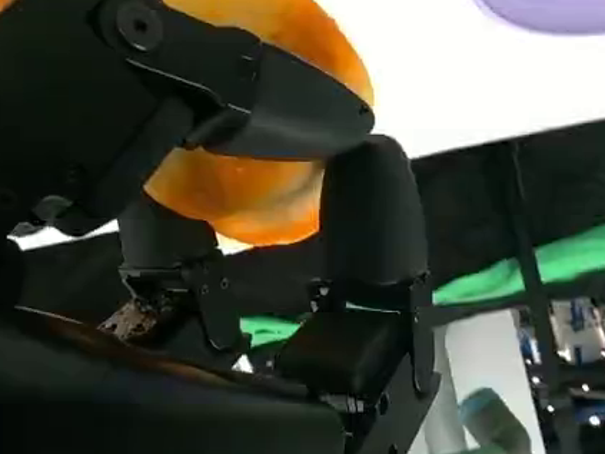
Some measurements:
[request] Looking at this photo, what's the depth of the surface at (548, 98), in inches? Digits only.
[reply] 15.2
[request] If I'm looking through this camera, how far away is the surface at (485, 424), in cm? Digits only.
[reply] 122.2
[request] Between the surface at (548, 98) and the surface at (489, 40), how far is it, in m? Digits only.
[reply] 0.119
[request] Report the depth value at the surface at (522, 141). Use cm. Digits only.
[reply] 73.5
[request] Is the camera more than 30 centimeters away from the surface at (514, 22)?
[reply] no
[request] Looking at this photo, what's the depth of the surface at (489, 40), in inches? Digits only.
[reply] 11.6
